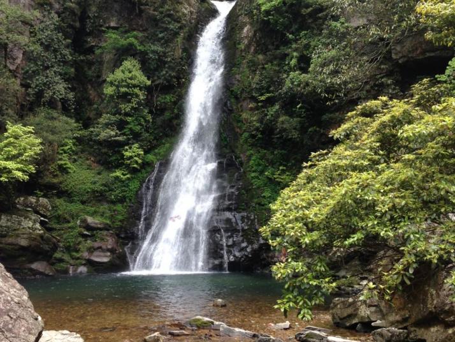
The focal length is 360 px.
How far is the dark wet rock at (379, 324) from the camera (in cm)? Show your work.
Edges: (370, 323), (386, 323)
True size ≈ 33.3 cm
Apparent size = 386 - 370 = 16 px
Depth = focal length · true size / apparent size = 360 · 33.3 / 16 = 749.2 cm
